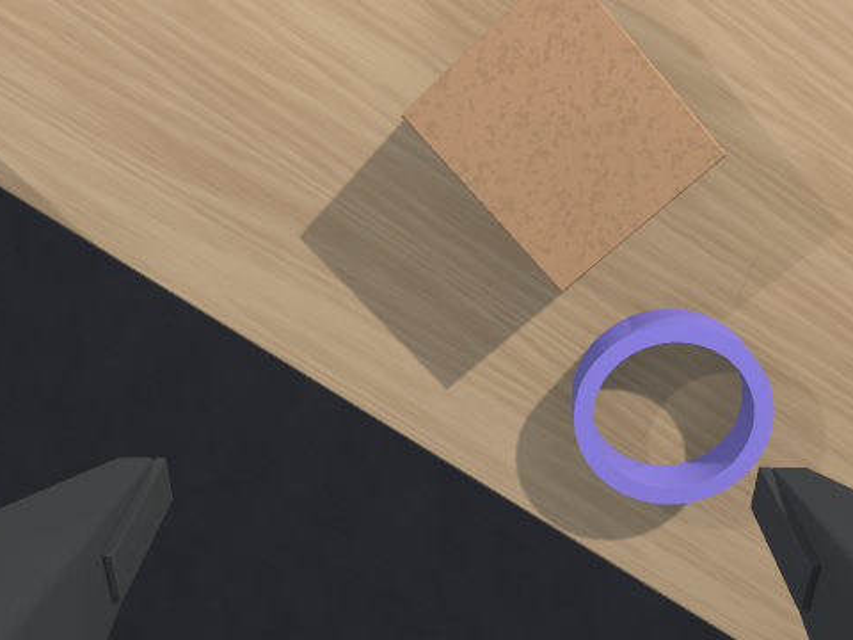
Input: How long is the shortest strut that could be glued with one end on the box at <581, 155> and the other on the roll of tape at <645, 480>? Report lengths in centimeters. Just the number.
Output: 4.0
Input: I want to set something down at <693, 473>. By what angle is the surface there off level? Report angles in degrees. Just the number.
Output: 90
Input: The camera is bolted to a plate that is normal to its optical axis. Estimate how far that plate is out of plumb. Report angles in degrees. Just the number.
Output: 71
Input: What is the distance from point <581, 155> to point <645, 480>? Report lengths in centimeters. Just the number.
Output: 16.9
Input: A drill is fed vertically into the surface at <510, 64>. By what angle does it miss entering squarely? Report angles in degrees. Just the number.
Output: 0
